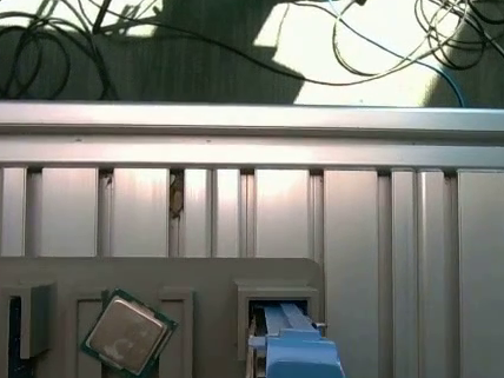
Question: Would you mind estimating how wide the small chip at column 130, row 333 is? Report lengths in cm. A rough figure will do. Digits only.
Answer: 4

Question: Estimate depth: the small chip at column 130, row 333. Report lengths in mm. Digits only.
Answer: 240

